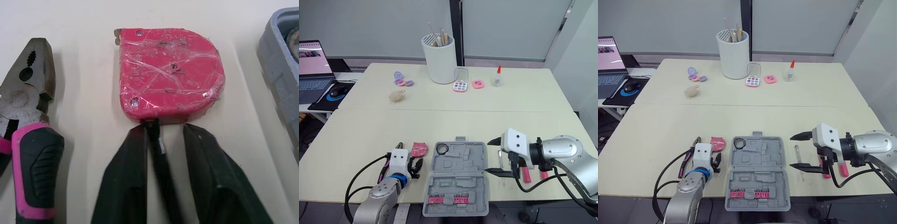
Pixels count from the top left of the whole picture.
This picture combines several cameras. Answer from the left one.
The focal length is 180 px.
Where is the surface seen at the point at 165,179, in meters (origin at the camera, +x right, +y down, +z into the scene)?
(0.007, 0.032, 0.090)

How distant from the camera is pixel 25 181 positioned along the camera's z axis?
75 mm

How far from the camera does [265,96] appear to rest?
10.7 centimetres

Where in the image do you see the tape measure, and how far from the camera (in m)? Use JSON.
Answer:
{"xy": [170, 75], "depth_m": 0.094}

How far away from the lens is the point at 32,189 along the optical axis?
0.247 feet

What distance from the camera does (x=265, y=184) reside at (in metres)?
0.088

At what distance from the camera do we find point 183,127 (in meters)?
0.098

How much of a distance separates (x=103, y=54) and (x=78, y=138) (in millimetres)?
58

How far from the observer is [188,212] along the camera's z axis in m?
0.085

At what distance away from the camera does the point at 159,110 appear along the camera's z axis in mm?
88

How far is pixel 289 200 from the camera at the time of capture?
8.5cm

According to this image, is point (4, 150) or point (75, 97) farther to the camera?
point (75, 97)

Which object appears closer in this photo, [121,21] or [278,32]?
[278,32]

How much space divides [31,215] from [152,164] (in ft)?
0.181

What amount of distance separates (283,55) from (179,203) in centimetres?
9.0

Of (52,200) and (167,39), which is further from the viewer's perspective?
(167,39)

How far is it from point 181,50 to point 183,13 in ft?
0.184

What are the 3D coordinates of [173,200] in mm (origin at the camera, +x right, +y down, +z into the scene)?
(10, 41, 86)
